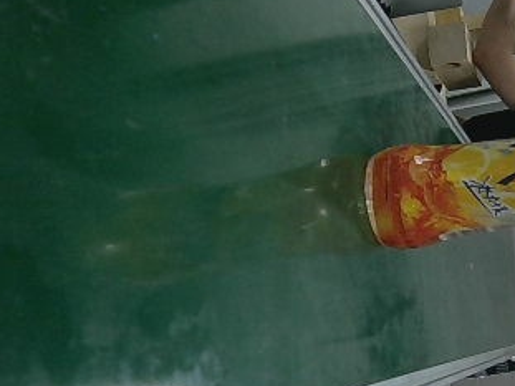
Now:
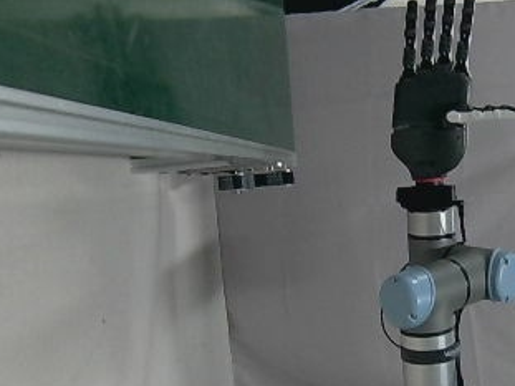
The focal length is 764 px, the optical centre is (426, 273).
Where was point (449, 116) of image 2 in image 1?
out of view
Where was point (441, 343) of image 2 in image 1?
out of view
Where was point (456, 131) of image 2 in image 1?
out of view
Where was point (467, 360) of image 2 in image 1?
out of view
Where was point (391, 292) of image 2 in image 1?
out of view
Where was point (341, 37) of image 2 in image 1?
out of view
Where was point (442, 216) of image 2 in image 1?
out of view
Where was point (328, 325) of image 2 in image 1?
out of view
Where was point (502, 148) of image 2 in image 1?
out of view
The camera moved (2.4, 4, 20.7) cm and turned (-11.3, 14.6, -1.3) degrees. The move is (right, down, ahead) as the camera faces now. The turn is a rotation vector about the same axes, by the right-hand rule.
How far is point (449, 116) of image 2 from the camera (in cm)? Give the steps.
In image 1: out of view, so can't triangulate
Depth ≈ 110.4 cm
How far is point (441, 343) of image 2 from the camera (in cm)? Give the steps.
In image 1: out of view, so can't triangulate
Depth ≈ 104.5 cm
